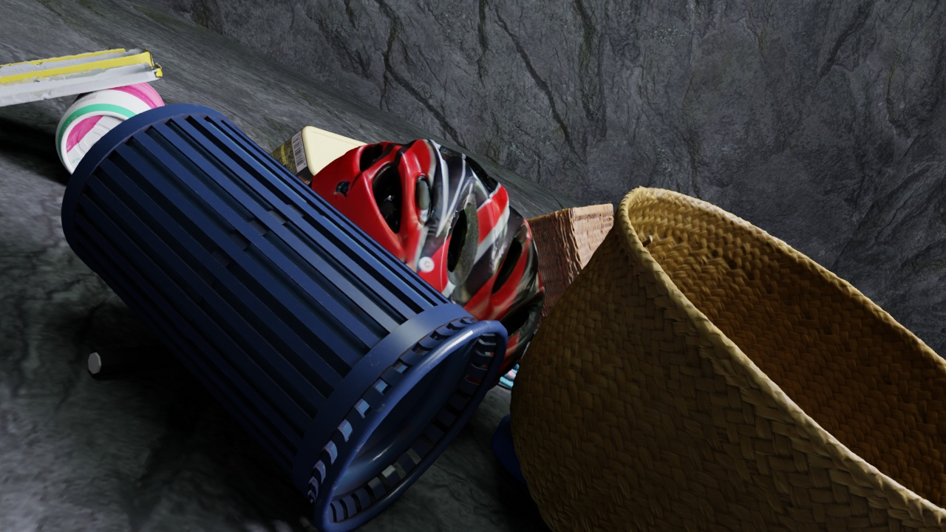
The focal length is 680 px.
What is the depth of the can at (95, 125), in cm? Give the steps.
Endpoints: (58, 157), (152, 87)
Real size ≈ 11.7 cm
Size in the image = √((152 − 58)² + (157 − 87)²) = 117 px
Distance from the camera = focal length × real size ÷ size in the image = 680 × 11.7 ÷ 117 = 68.0 cm
